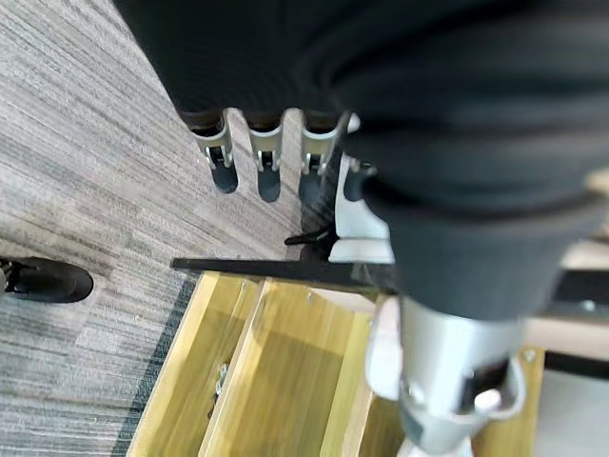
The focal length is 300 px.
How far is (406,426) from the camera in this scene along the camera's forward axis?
8.9 cm

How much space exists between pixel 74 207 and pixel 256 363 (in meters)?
0.40

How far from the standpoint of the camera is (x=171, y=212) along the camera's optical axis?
582 millimetres

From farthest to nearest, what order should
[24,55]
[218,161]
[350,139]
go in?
[24,55] → [218,161] → [350,139]

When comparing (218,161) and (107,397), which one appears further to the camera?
(107,397)

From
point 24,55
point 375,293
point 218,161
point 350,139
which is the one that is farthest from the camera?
point 24,55

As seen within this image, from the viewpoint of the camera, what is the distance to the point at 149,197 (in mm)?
559

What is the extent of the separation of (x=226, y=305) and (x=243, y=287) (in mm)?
43

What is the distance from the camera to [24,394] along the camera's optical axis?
17.30 inches

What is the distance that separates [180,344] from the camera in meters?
0.51

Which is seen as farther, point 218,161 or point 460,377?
point 218,161

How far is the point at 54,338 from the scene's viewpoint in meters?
0.47

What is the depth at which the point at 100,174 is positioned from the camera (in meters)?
0.51

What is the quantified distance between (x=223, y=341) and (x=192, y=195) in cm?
29.8

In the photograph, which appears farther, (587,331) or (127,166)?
(127,166)

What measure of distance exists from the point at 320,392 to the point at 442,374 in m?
0.42

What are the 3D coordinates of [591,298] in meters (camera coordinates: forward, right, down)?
(0.152, 0.144, 0.027)

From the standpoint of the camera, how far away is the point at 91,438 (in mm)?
491

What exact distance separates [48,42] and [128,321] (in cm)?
48.0

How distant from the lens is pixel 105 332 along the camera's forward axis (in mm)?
508

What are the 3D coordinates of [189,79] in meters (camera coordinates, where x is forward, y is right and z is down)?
(0.069, -0.028, -0.039)

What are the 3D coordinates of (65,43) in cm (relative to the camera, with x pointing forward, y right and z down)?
(48.8, -41.0, -34.0)

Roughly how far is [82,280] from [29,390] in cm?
17.7
